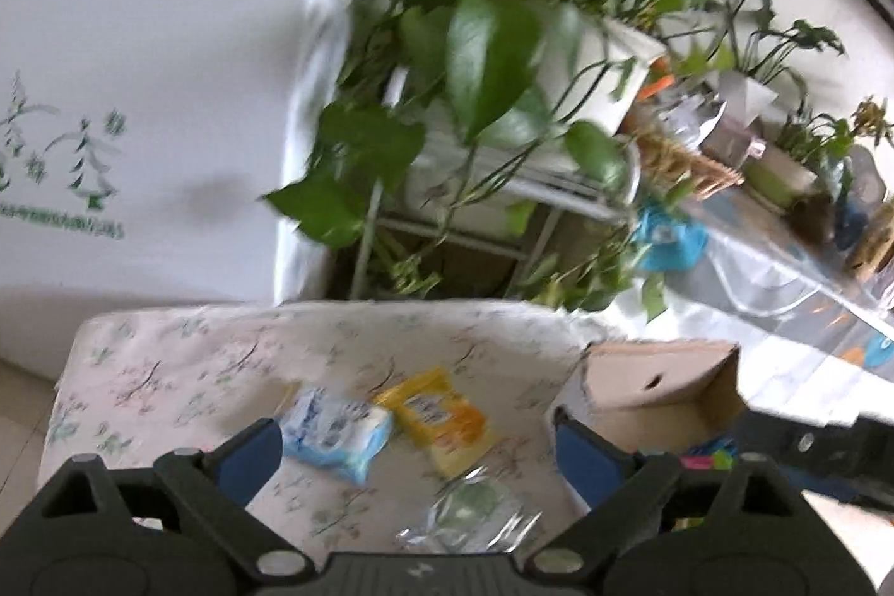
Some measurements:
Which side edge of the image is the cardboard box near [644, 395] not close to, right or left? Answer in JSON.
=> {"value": "left"}
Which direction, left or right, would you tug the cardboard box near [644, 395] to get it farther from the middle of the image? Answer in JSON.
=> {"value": "right"}
